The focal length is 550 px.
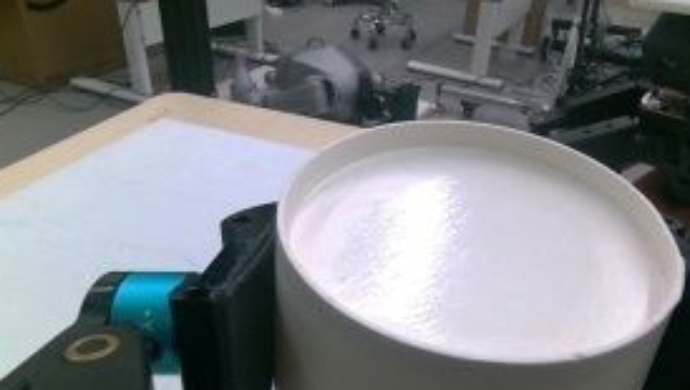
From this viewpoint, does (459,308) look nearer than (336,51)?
Yes

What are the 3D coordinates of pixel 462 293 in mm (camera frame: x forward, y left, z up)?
(75, -17, -14)

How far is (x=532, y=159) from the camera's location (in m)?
0.101

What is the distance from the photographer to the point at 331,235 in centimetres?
8.4

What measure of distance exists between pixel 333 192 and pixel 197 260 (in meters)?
0.311

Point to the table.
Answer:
(13, 172)

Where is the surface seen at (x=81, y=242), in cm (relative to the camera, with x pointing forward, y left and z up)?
(39.8, 18.3, -3.4)

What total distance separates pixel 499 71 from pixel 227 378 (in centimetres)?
298.8

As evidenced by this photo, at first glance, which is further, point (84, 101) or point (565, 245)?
point (84, 101)

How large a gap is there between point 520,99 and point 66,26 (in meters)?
1.953

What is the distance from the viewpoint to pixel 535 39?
3279 millimetres

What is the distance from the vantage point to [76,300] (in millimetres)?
346

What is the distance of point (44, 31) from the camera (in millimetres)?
2339

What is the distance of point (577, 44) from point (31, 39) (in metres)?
2.051

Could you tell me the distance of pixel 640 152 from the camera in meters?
0.235

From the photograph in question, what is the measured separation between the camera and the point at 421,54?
3.110 meters

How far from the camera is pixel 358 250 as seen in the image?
8.2 cm

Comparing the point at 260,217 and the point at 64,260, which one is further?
the point at 64,260
